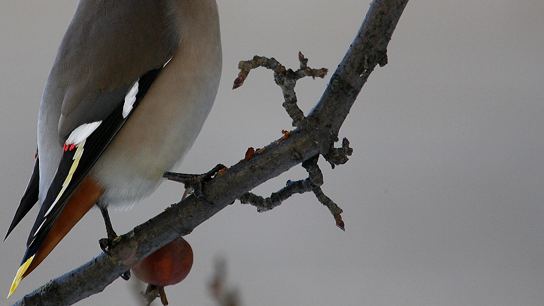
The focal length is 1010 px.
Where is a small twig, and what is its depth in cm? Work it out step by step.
Location: (297, 188)
Endpoints: (238, 198), (321, 191)
Apparent size = √((321 - 238)² + (198 - 191)²) = 83 px
Real size ≈ 3.4 cm
Depth = focal length × real size / apparent size = 1010 × 3.4 / 83 = 41.4 cm
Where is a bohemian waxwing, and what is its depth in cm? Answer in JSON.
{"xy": [122, 72], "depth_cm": 45.2}
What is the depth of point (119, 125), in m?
0.447
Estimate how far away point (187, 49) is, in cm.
45.9
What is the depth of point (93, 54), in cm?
46.0
